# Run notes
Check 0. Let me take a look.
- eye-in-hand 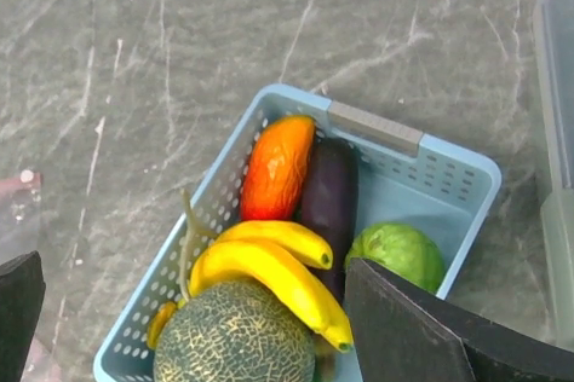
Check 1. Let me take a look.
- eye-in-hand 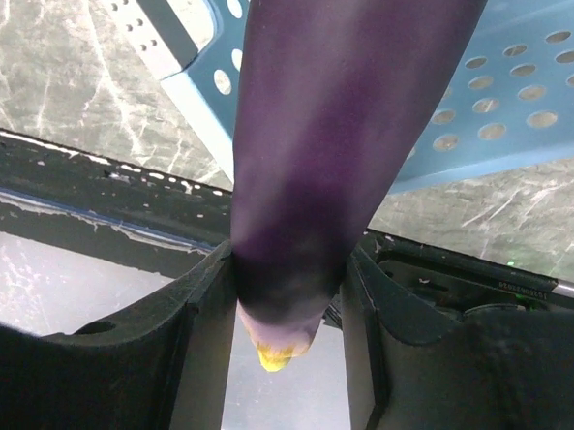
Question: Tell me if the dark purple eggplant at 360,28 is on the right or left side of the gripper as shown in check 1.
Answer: right

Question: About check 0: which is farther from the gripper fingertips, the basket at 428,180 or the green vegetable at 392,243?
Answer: the basket

